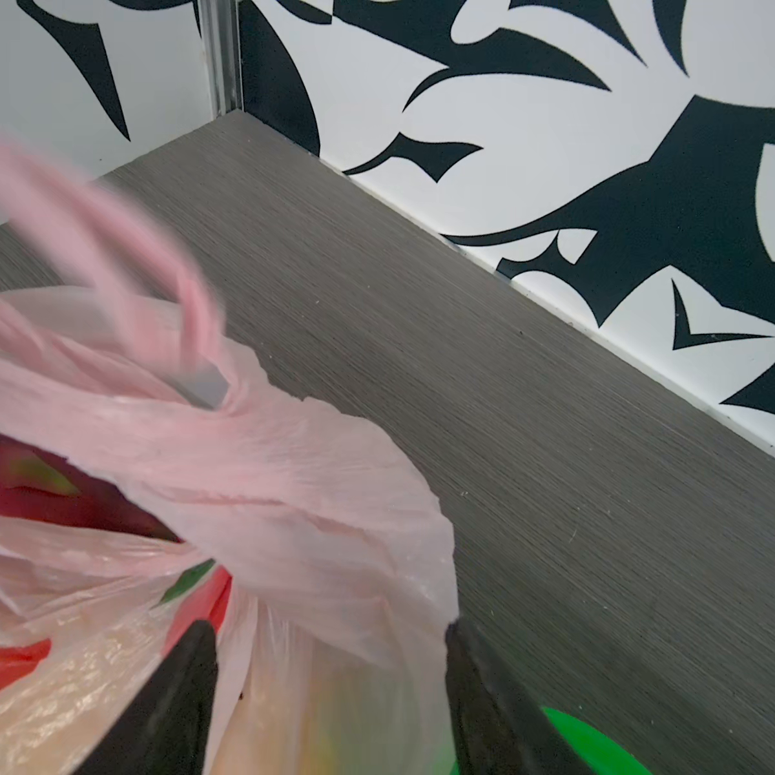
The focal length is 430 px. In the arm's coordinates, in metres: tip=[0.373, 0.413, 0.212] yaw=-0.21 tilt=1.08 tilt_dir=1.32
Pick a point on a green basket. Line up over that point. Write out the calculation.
Green basket: at (596, 741)
Spot straight below the gripper: (304, 688)
Offset right in the picture ≈ 0.115 m
Offset up in the picture ≈ -0.021 m
Picture right, in the arm's axes = (cos(yaw), sin(yaw)) = (cos(-0.21), sin(-0.21)) = (0.978, -0.208)
Picture up, in the arm's axes = (-sin(yaw), cos(yaw)) = (0.208, 0.978)
Move = offset right * picture right + offset up * picture up = 0.115 * (0.978, -0.208) + (-0.021) * (0.208, 0.978) = (0.108, -0.044) m
Goal = tip + move = (0.373, 0.413) + (0.108, -0.044) = (0.481, 0.369) m
Length of the move = sqrt(0.108^2 + (-0.044)^2) = 0.117 m
Already lined up (within 0.02 m)? 0.117 >= 0.02, so no
